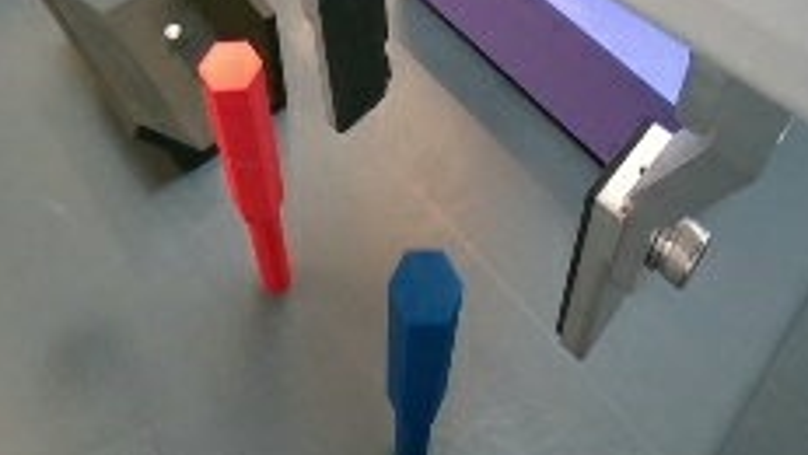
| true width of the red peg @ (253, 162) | 0.020 metres |
